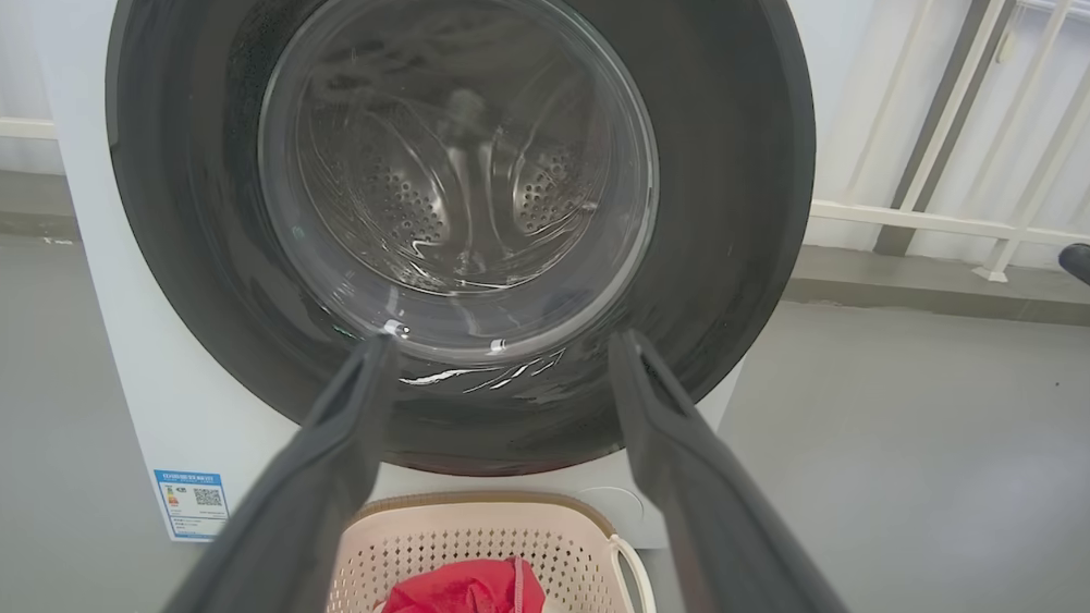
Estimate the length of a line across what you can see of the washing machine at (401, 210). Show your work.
Physical size ≈ 54.9 cm
Endpoints: (76, 210), (807, 210)
Apparent size = 807 − 76 = 731 px
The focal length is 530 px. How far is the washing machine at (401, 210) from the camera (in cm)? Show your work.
Depth = focal length × physical size / apparent size = 530 × 54.9 / 731 = 39.8 cm
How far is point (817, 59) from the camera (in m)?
0.41
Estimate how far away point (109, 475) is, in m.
0.69
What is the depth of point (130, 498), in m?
0.66
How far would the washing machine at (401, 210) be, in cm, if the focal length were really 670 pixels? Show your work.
Depth = focal length × physical size / apparent size = 670 × 54.9 / 731 = 50.3 cm
